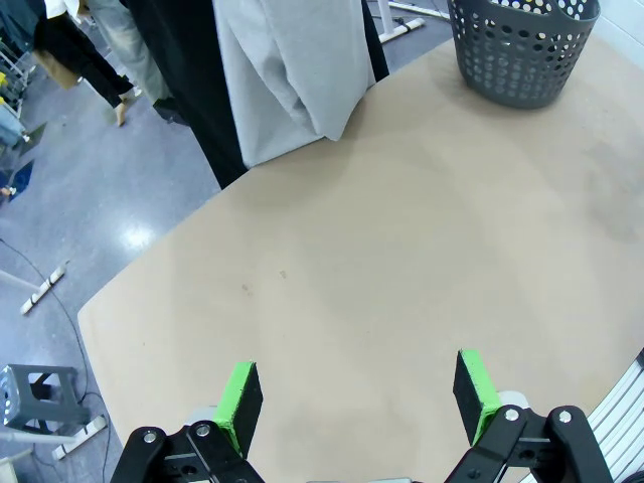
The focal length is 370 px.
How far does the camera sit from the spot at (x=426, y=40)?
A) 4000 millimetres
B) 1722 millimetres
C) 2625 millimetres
B)
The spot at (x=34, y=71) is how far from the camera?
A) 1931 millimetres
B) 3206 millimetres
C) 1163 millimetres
B)
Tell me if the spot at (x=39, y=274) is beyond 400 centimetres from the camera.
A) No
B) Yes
A)
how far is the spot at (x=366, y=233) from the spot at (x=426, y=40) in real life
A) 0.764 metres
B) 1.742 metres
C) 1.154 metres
B)
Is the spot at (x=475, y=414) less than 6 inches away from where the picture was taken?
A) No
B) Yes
B)
